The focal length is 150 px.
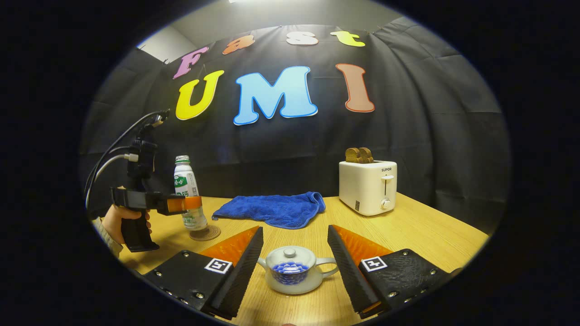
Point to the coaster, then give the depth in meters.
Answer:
[204, 233], 0.295 meters

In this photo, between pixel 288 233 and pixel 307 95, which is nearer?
pixel 288 233

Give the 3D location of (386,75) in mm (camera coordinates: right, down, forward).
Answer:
(531, -566, 520)

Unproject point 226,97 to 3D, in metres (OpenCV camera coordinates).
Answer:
(-0.303, -0.372, 0.574)

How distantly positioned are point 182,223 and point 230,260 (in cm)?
42.3

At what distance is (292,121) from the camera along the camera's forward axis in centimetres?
57.6

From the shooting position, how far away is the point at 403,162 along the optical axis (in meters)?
0.529

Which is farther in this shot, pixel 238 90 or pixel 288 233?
pixel 238 90

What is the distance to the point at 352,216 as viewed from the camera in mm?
380

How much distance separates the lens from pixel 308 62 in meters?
0.553

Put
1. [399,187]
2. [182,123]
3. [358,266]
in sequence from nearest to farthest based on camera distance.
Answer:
[358,266], [399,187], [182,123]

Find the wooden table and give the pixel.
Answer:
(421, 235)

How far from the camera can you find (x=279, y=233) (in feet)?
1.053

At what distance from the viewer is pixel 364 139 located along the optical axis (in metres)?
0.579

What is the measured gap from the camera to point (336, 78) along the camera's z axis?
0.553m

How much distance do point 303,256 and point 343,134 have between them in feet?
1.831

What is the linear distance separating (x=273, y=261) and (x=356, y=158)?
408 mm

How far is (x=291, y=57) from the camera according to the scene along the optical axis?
1.822 ft

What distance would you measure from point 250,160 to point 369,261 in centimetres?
58.9
